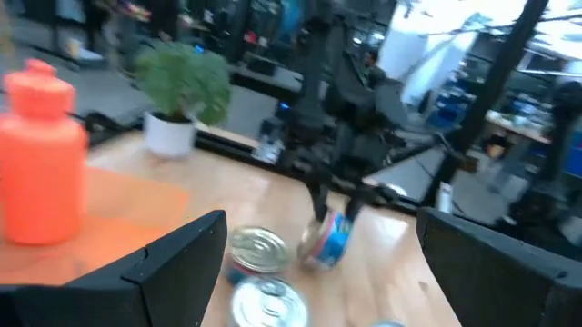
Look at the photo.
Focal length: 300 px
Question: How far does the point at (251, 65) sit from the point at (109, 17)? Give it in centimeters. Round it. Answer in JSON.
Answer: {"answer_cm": 404}

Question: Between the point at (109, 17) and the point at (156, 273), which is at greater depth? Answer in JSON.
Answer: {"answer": "point at (109, 17)"}

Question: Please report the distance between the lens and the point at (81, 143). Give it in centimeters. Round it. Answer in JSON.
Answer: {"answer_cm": 32}

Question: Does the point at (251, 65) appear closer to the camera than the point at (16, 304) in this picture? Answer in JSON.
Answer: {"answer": false}

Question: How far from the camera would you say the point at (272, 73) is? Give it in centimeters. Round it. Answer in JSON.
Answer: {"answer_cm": 113}

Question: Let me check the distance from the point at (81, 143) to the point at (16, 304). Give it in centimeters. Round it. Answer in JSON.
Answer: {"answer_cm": 35}

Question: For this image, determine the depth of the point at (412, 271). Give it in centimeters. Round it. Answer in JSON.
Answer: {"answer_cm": 51}

